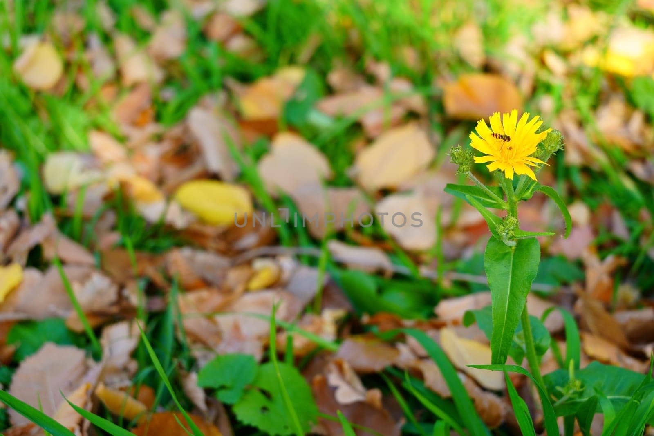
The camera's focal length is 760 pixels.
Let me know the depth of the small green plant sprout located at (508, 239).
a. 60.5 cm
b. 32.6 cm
b
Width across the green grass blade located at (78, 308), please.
0.3 cm.
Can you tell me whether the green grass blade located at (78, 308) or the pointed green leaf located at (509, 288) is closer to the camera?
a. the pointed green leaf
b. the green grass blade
a
